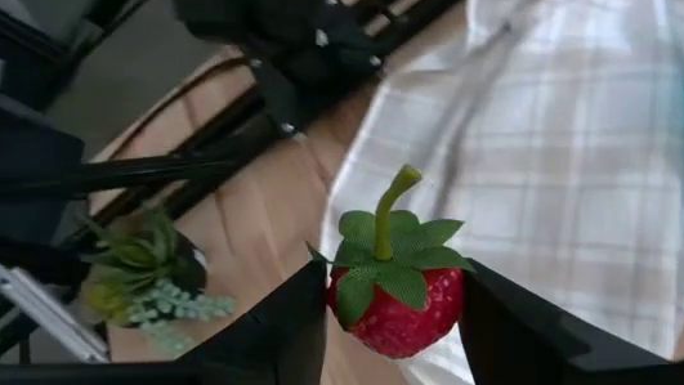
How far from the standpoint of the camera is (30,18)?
9.084 ft

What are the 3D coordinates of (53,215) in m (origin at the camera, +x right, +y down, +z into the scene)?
(-0.350, 0.028, 0.514)

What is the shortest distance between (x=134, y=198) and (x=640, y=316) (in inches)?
20.08

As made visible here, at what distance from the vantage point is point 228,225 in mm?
444

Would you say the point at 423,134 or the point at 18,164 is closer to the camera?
the point at 423,134

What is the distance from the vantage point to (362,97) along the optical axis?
41.8cm

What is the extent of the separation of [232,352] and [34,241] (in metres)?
0.498

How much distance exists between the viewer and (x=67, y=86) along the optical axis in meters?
2.670

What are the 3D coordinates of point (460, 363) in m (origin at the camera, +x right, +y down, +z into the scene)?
(0.075, 0.108, 0.256)

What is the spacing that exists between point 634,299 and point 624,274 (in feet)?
0.049

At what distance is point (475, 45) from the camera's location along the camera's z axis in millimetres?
357

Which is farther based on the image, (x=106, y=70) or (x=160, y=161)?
(x=106, y=70)

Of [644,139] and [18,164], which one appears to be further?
[18,164]

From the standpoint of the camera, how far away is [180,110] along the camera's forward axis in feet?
1.801

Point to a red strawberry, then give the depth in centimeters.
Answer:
(396, 304), 8.7 centimeters

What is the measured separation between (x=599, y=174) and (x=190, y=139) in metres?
0.409

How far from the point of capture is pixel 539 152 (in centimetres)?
29.4

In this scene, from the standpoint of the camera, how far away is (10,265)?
433 mm
